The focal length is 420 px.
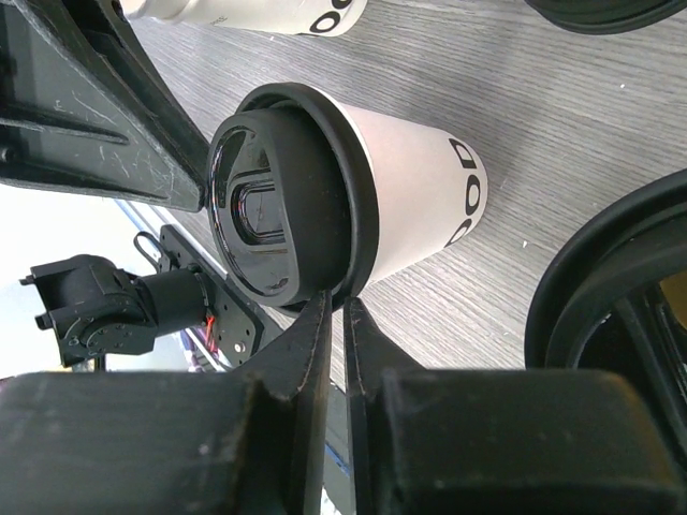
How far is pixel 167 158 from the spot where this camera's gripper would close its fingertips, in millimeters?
87

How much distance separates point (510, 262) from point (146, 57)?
19.5 cm

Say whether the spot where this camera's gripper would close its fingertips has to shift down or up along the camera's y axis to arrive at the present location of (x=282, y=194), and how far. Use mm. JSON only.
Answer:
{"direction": "up", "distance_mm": 37}

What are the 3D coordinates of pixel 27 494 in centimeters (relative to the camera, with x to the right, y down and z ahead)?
(-2.2, 1.7, 2.9)

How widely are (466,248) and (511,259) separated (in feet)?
0.084

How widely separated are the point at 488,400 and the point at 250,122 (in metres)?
0.128

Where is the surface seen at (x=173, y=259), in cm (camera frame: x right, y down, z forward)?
(-19.6, 0.2, 47.7)

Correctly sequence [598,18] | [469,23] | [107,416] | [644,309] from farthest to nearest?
[469,23], [598,18], [644,309], [107,416]

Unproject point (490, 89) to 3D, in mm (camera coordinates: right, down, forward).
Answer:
(72, -84, 209)

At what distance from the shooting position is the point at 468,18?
210 mm

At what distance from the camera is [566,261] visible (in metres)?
0.093

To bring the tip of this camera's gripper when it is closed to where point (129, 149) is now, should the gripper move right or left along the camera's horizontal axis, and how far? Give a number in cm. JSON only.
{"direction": "left", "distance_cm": 8.0}

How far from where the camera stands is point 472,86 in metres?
0.214

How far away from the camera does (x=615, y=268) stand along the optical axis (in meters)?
0.075

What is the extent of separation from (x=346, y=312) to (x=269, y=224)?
1.79 inches

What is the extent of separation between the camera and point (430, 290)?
0.835 feet

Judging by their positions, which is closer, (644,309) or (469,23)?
(644,309)

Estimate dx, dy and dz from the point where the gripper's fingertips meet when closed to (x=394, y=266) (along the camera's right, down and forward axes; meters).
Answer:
(0.022, -0.014, 0.014)

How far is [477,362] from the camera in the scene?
240 mm

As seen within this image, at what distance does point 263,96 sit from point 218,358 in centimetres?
37.0

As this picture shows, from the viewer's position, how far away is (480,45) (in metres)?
0.208

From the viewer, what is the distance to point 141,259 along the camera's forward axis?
1.859 feet

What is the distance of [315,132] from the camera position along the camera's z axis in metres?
0.138

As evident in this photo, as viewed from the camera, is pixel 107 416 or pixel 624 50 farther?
pixel 624 50

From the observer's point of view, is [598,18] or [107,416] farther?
[598,18]

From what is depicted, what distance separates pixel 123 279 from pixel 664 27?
409 mm

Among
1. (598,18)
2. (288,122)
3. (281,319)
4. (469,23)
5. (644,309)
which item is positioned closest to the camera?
(644,309)
